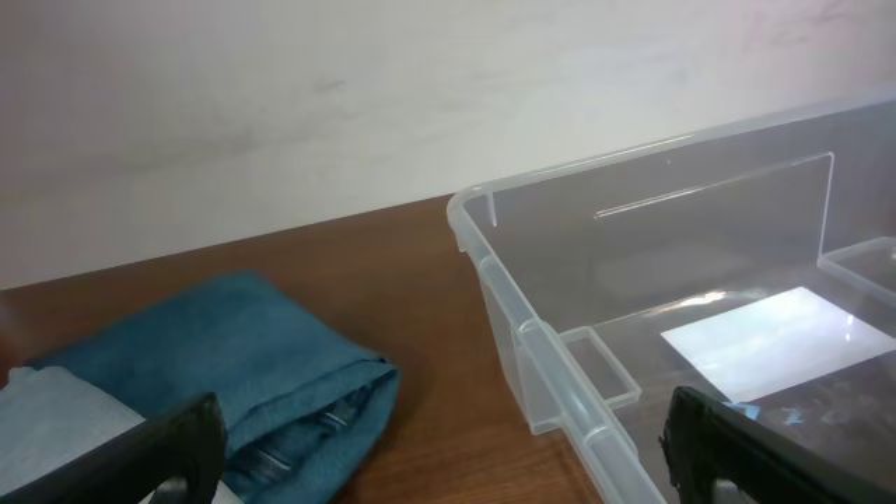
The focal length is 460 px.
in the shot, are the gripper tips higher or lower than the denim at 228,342 Lower.
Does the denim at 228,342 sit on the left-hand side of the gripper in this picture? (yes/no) Yes.
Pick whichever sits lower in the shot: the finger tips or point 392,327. The finger tips.
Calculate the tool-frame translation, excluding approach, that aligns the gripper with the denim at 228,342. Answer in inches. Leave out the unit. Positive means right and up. [-6.2, -5.0]
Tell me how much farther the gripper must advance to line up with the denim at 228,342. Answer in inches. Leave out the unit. 7.5
